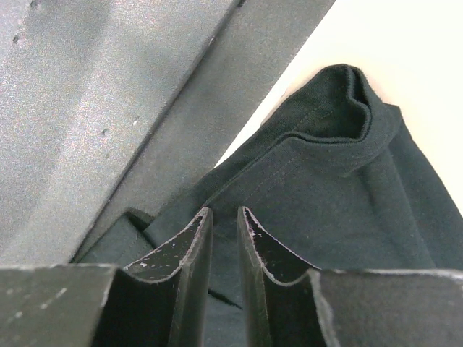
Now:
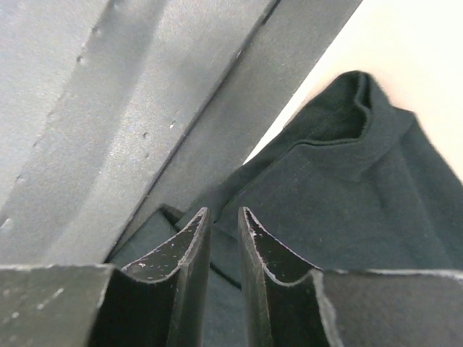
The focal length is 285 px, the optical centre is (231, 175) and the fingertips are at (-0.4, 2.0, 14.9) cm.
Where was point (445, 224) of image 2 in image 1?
[426, 222]
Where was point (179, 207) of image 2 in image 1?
[147, 211]
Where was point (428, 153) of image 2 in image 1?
[412, 151]
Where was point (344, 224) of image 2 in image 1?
[331, 219]
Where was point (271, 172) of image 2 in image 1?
[257, 165]
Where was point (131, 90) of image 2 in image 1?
[85, 79]
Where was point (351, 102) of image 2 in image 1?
[342, 97]
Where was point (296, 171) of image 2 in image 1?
[285, 164]
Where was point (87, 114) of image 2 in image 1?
[32, 108]
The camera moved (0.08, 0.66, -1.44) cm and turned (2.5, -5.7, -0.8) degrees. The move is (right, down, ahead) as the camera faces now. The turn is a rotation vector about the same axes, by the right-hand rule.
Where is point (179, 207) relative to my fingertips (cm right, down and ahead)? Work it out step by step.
In image 1: (147, 211)
Lens distortion: small
Without the rotation = (147, 211) rotated by (-2.5, 5.7, 0.8) degrees = (176, 222)
Shift in y = 222 - 207 = 15 px
Pixels from centre = 222 - 175 = 47 px
Depth = (focal length * move down - pixels from centre * move ahead) / shift = (285 * 0.66 - 47 * (-1.44)) / 15 = (188.1 - (-67.68)) / 15 = 255.78 / 15 = 17.1 cm
Right of the camera = (x - centre x) * depth / focal length = (179 - 231) * 17.1 / 285 = -3.1 cm
Down from the camera = (y - centre y) * depth / focal length = (207 - 175) * 17.1 / 285 = 1.9 cm
From the fingertips = (right, down, depth) - fingertips = (-3.1, 1.9, 17.1) - (-0.4, 2.0, 14.9) = (-2.7, -0.1, 2.2) cm
Between the fingers? maybe
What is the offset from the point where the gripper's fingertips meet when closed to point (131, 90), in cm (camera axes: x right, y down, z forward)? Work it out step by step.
In image 1: (85, 79)
Lens distortion: small
Without the rotation = (85, 79) rotated by (-2.5, 5.7, 0.8) degrees = (122, 95)
Shift in x = 122 - 131 = -9 px, too small to triangulate
Depth: about 13.6 cm
Right of the camera = (x - centre x) * depth / focal length = (131 - 231) * 13.6 / 285 = -4.8 cm
Down from the camera = (y - centre y) * depth / focal length = (90 - 175) * 13.6 / 285 = -4.1 cm
From the fingertips = (right, down, depth) - fingertips = (-4.8, -4.1, 13.6) - (-0.4, 2.0, 14.9) = (-4.4, -6.1, -1.3) cm
Between the fingers? no
